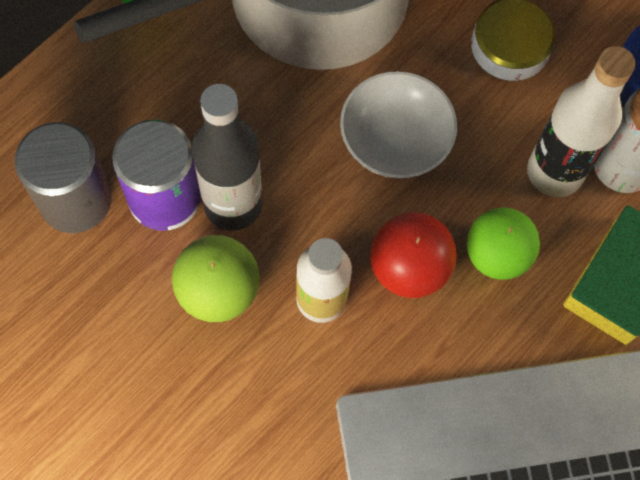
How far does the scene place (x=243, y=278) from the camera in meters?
1.036

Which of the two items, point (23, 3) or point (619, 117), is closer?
point (619, 117)

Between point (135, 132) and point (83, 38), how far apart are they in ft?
0.328

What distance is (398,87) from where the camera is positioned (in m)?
1.162

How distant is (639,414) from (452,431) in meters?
0.180

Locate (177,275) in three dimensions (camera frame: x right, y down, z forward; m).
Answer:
(-0.133, 0.033, 1.041)

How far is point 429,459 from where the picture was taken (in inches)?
40.91

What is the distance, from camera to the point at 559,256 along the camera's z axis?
1122 millimetres

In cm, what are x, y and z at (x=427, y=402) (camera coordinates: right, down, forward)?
(10.2, 15.4, 105.7)

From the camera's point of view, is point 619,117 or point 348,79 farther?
point 348,79

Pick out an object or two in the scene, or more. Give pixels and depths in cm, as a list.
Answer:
- bottle (581, 126): 100.4 cm

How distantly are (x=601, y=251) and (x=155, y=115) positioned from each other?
1.556ft

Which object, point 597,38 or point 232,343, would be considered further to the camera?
point 597,38

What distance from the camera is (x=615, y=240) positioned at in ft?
3.567

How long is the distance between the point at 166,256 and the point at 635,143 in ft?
1.531

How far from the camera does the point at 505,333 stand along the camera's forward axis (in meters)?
1.094

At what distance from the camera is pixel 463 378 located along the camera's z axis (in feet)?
3.496

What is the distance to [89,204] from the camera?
106.7cm
